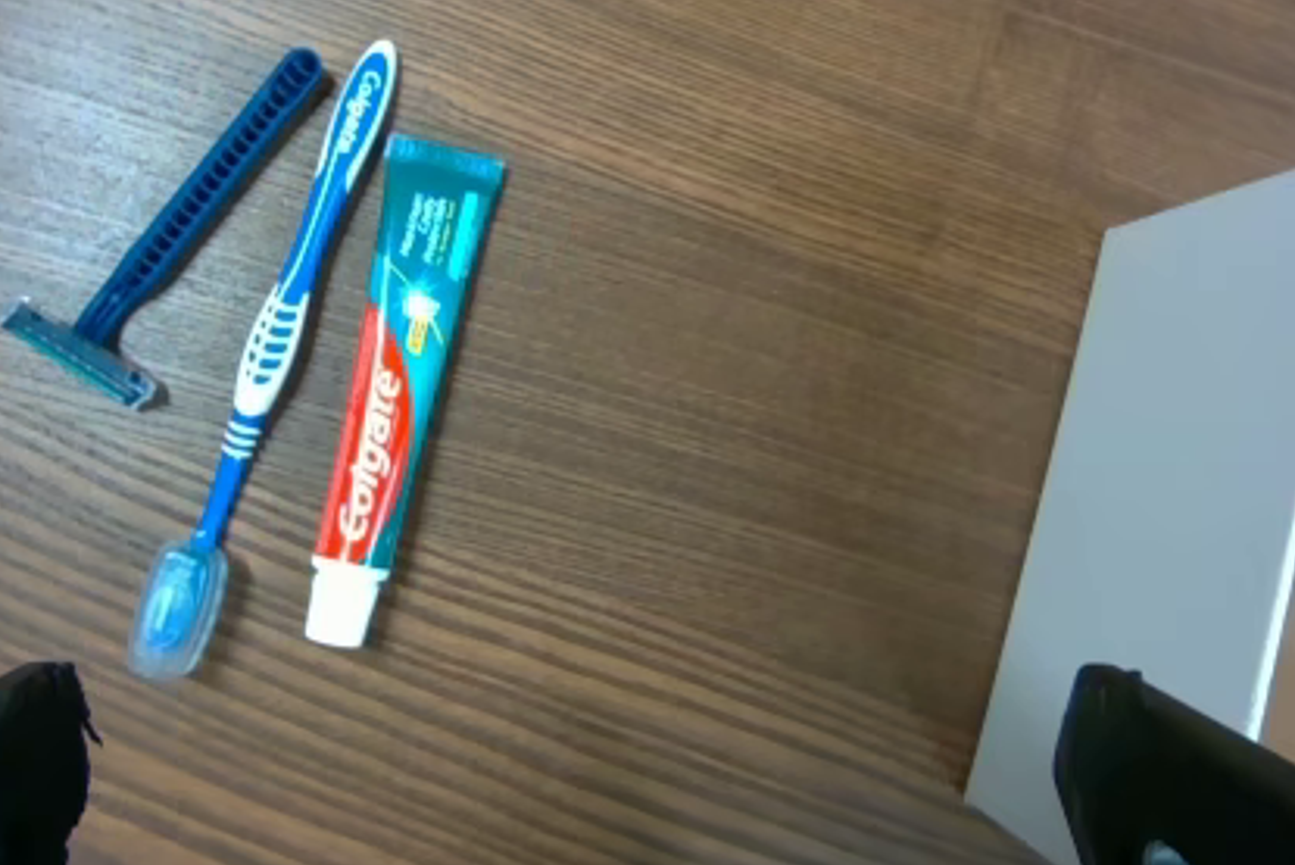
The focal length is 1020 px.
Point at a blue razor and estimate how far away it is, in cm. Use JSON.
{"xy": [82, 341], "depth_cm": 27.2}
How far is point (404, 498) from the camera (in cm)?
27.9
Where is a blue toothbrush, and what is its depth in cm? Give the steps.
Location: (191, 569)
Edges: (156, 676), (366, 52)
Span in the image = sqrt((366 - 156)**2 + (676 - 52)**2) = 658 px
True span ~ 18.2 cm
Distance from the camera = focal length * true span / span in the image = 1020 * 18.2 / 658 = 28.2 cm
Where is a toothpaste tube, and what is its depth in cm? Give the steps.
Location: (441, 182)
Edges: (324, 644), (449, 147)
Span in the image = sqrt((449 - 324)**2 + (644 - 147)**2) = 512 px
True span ~ 14.4 cm
Distance from the camera = focal length * true span / span in the image = 1020 * 14.4 / 512 = 28.7 cm
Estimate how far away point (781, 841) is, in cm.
29.6
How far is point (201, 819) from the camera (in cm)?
28.0
